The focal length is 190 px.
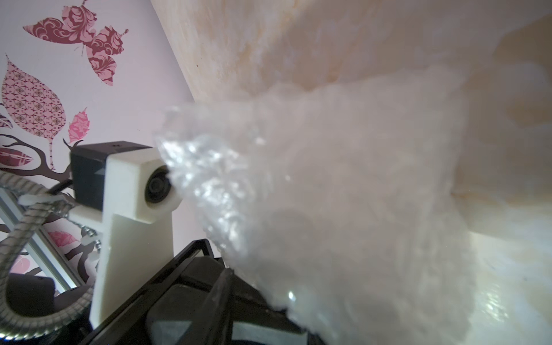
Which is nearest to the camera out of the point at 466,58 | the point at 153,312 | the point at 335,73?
the point at 466,58

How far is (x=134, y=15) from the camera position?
508 millimetres

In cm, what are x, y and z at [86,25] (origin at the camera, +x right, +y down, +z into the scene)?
(-44.6, -32.2, 46.7)

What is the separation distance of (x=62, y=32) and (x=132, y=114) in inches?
8.31

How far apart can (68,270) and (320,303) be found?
64.9cm

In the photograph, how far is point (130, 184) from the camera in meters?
0.088

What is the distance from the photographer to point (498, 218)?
8.4 centimetres

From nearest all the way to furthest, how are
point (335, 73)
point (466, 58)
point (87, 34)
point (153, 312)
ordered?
1. point (466, 58)
2. point (153, 312)
3. point (335, 73)
4. point (87, 34)

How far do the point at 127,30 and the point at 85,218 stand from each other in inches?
24.02

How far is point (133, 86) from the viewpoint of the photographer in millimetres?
516

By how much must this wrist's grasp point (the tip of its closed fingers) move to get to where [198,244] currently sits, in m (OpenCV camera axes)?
(-0.059, 0.008, 0.063)

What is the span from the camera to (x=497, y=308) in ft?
0.323

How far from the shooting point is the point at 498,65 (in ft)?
0.221

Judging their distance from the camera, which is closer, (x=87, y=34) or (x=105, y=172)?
(x=105, y=172)

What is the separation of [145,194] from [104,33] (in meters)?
0.619

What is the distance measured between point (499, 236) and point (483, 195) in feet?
0.062

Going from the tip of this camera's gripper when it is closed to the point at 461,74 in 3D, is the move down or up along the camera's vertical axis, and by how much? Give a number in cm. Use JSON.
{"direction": "up", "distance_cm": 8.5}

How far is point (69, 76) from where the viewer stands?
0.459 meters

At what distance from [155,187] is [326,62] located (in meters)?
0.124

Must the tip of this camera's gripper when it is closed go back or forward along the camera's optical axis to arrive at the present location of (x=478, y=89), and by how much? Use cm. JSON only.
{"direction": "back", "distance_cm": 2.2}

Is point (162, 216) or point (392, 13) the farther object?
point (162, 216)

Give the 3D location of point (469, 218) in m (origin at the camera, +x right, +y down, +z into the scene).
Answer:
(0.096, 0.023, 0.093)

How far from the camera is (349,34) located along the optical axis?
0.349ft

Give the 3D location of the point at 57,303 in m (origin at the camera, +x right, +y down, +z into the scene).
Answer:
(-0.136, 0.081, 0.123)

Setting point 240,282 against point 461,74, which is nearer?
point 461,74

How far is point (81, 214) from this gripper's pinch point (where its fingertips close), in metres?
0.100

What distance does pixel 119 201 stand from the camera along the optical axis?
90 millimetres
